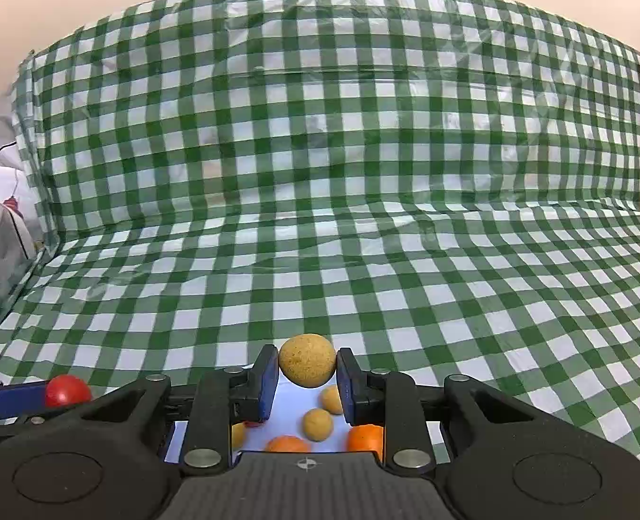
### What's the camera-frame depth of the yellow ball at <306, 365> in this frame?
135 mm.

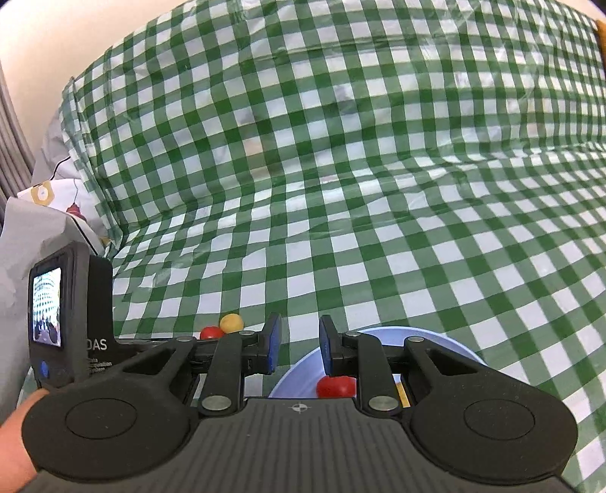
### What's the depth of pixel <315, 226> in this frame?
409 mm.

